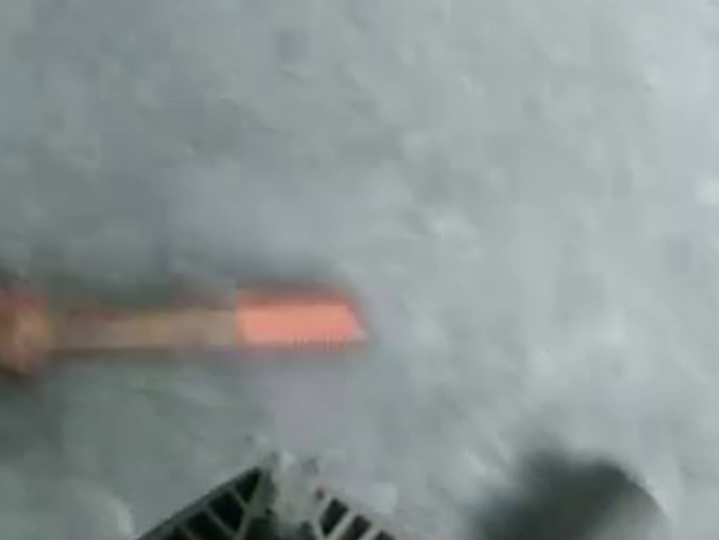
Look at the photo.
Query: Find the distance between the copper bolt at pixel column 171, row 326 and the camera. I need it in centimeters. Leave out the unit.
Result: 19.3
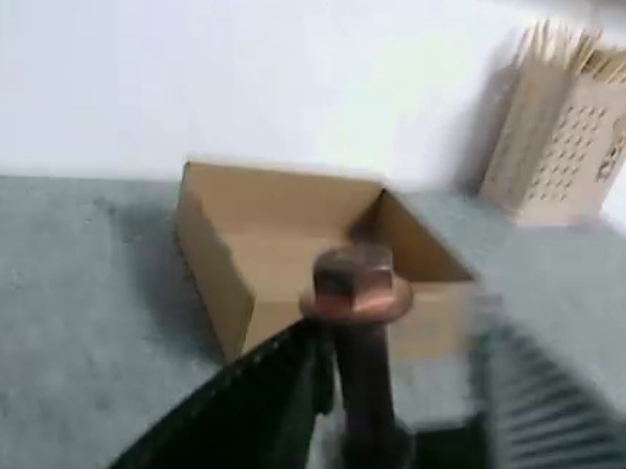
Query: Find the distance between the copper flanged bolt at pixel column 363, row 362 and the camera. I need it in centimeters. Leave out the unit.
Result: 11.9
